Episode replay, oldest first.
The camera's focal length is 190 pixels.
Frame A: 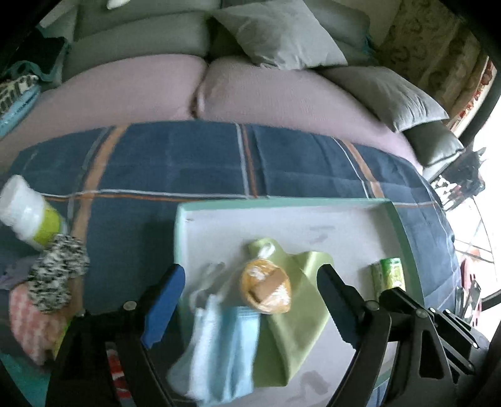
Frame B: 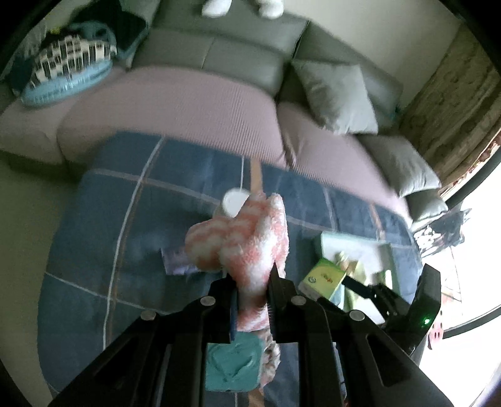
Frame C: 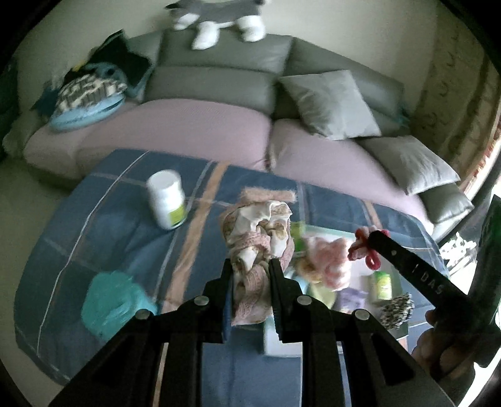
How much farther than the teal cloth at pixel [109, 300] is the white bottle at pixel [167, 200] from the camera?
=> 12.6 cm
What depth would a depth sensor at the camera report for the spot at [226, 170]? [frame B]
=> 40.8 cm
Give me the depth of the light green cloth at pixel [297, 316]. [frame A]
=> 15.3 cm
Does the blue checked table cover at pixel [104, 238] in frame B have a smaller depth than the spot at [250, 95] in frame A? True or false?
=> true
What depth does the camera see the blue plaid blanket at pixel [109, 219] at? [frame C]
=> 30.5 cm
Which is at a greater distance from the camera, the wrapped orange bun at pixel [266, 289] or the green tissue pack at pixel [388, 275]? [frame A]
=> the green tissue pack
